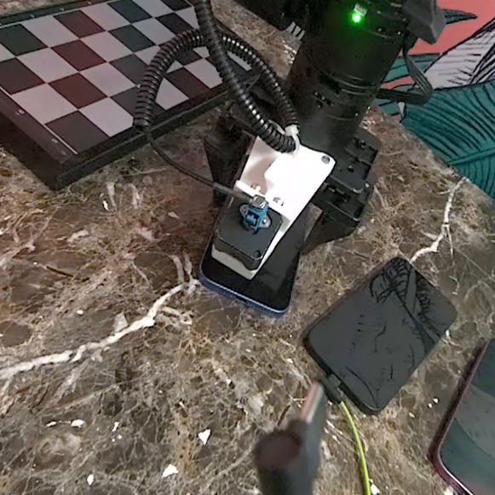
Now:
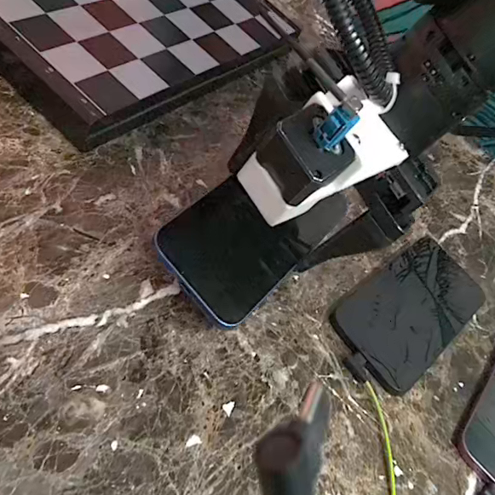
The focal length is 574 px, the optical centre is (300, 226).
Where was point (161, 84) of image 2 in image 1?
[131, 121]
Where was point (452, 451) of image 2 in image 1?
[428, 467]
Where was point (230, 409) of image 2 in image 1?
[206, 437]
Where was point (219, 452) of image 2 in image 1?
[196, 481]
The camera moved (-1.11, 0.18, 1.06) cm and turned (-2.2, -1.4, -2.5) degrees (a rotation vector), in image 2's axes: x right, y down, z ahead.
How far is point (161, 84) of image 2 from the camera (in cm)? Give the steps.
In image 1: (131, 121)
Lens distortion: small, but non-square pixels can throw off triangulation
Estimated depth ≈ 42.9 cm
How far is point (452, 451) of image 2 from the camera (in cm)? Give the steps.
In image 1: (428, 467)
Lens distortion: small, but non-square pixels can throw off triangulation
Estimated depth ≈ 37.8 cm
